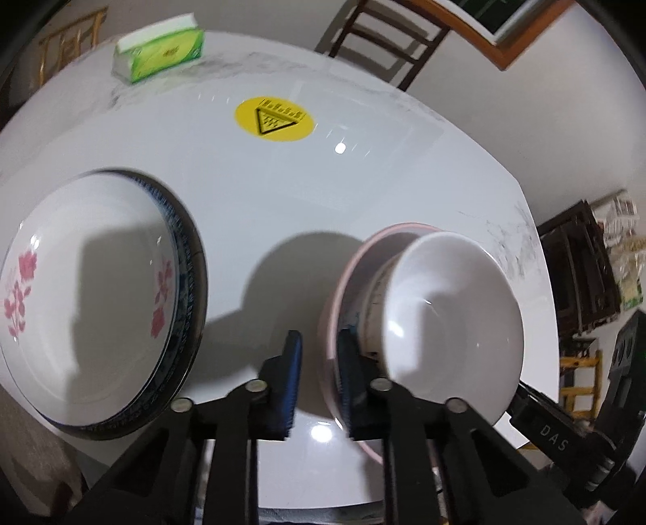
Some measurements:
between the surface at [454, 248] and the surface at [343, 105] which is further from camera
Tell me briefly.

I think the surface at [343, 105].

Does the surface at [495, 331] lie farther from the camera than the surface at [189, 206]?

no

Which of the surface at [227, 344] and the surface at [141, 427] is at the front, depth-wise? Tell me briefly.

the surface at [141, 427]

